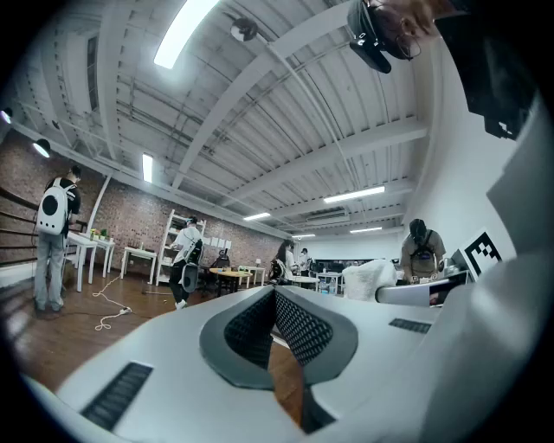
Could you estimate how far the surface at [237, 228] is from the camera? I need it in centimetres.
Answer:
about 534.8 cm
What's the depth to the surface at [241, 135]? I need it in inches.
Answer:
about 79.9 in
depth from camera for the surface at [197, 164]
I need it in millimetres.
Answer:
about 2828 mm
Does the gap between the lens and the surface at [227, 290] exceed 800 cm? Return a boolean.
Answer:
false
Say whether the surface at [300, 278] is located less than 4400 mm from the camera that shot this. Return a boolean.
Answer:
true
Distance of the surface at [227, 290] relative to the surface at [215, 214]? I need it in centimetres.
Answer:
about 268.8 cm
